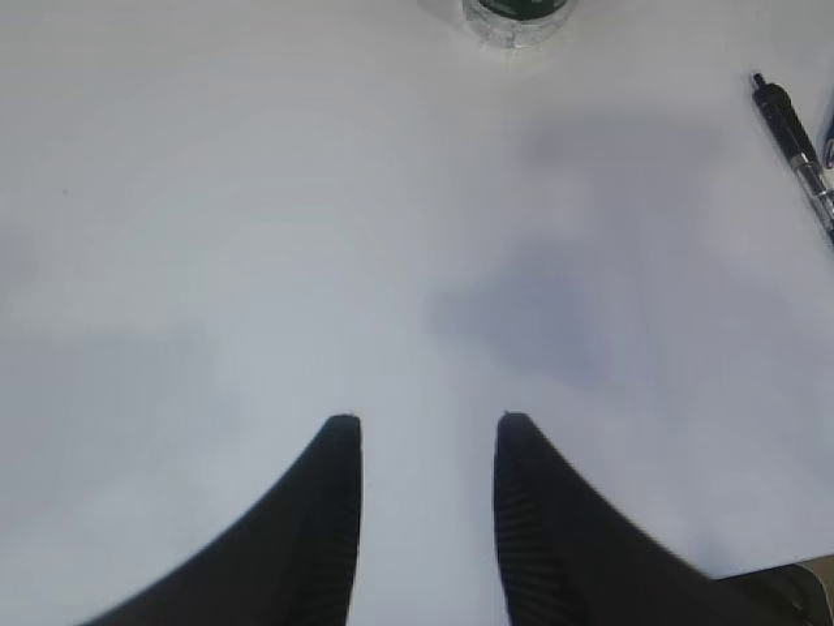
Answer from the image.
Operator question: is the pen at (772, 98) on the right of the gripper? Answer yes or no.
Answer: yes
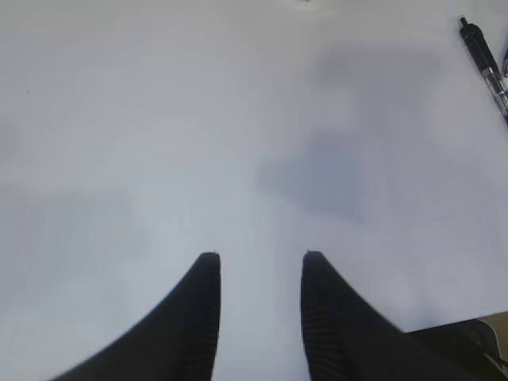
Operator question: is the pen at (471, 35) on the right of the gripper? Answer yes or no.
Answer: yes
